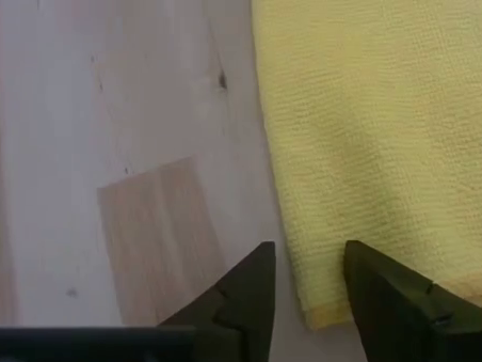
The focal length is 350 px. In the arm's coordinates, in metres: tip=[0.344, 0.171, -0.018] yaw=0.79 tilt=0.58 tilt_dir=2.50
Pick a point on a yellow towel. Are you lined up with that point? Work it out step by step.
Yellow towel: pixel (440, 100)
Spot straight below the gripper: (309, 252)
Gap right in the picture ≈ 0.044 m
Gap up in the picture ≈ 0.049 m
Picture right, in the arm's axes = (cos(yaw), sin(yaw)) = (cos(0.79), sin(0.79)) = (0.704, 0.710)
Picture up, in the arm's axes = (-sin(yaw), cos(yaw)) = (-0.710, 0.704)
Move = gap right × picture right + gap up × picture up = 0.044 × (0.704, 0.710) + 0.049 × (-0.710, 0.704) = (-0.004, 0.066) m
New position = tip + move = (0.344, 0.171) + (-0.004, 0.066) = (0.340, 0.237) m
Length of the move = √((-0.004)² + 0.066²) = 0.066 m
Lined up (within 0.02 m)? 0.066 ≥ 0.02, so no
